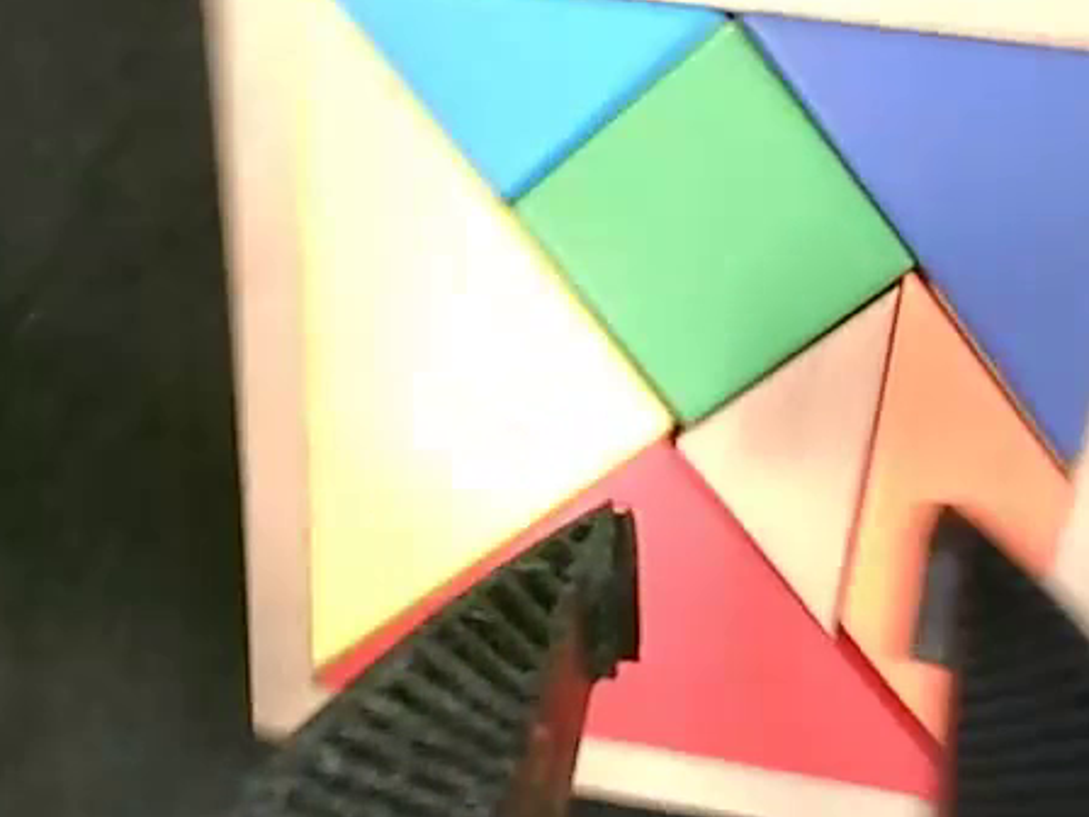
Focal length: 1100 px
Compute the depth of the red triangle near column 725, row 657 in camera coordinates. (in mm) 163 mm
In this picture, how far from the camera is the light blue triangle near column 533, row 47, in mm? 136 mm
How much jaw opening does the green square near column 713, row 220 require, in mm? 37 mm
How far apart are the yellow triangle near column 446, row 375 and the green square near column 713, row 220 in real space, point to point, in mm? 44 mm
